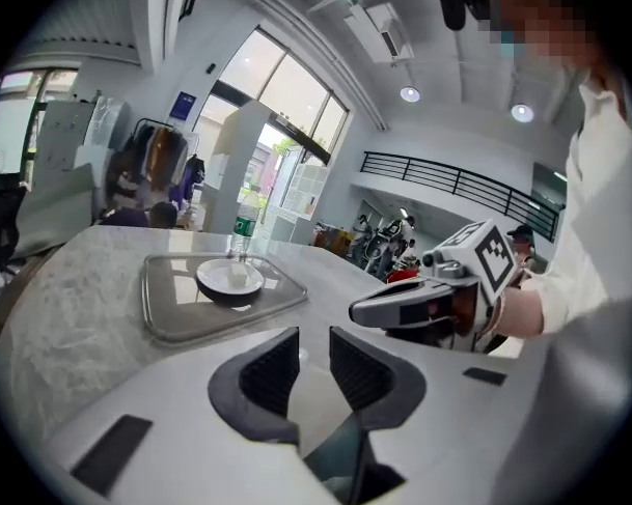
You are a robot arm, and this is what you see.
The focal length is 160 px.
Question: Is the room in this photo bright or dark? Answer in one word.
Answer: Bright

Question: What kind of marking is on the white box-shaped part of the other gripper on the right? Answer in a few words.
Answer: Black and white square marker patterns

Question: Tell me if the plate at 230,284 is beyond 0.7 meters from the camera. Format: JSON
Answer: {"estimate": false}

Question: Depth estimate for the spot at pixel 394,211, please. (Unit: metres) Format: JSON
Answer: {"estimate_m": 6.03}

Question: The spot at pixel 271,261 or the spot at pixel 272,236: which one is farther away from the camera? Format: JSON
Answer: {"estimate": "spot at pixel 272,236"}

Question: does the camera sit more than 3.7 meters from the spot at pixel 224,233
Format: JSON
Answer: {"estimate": false}

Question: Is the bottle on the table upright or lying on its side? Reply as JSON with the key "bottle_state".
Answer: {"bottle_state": "upright"}

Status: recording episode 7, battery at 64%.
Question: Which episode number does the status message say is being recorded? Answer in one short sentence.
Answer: Episode 7 is being recorded.

